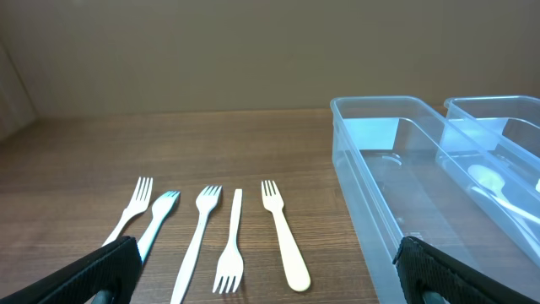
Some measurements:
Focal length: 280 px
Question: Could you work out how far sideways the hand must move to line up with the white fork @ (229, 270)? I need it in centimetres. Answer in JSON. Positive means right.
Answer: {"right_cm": -4.1}

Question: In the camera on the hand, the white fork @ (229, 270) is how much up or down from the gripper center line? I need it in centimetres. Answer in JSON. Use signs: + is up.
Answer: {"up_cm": -15.6}

